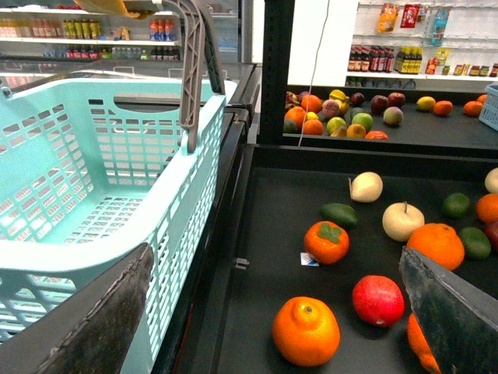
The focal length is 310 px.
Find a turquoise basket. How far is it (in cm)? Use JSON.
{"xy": [102, 156], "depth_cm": 51.8}
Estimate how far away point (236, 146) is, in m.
0.764
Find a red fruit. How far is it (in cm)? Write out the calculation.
Location: (379, 299)
Edge pixels: (352, 301), (404, 301)
Span in pixels = 404 − 352 = 52 px
Real span ≈ 8.0 cm
Distance = focal length × real span / span in pixels = 310 × 8.0 / 52 = 47.7 cm
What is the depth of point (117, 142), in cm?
50.4
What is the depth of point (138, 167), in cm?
52.2
